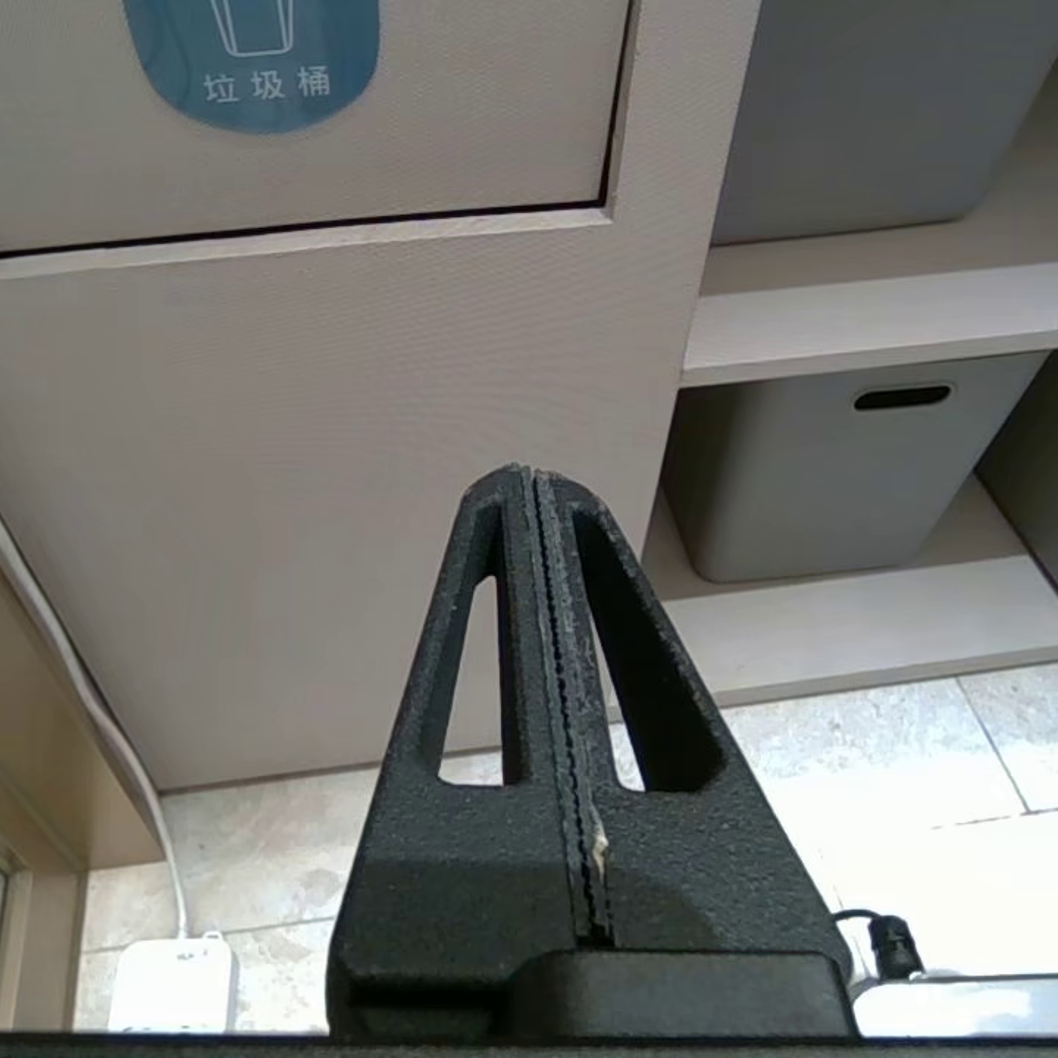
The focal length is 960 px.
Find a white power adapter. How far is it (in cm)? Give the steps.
Pixel: (160, 985)
Endpoints: (113, 982), (235, 982)
Size in pixels = 235 − 113 = 122 px
Real size ≈ 10.3 cm
Depth = focal length × real size ÷ size in pixels = 960 × 10.3 ÷ 122 = 81.0 cm
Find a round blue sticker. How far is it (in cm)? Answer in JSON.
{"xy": [253, 66], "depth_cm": 40.2}
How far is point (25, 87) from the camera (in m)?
0.395
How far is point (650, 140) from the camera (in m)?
0.442
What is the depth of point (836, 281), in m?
0.602
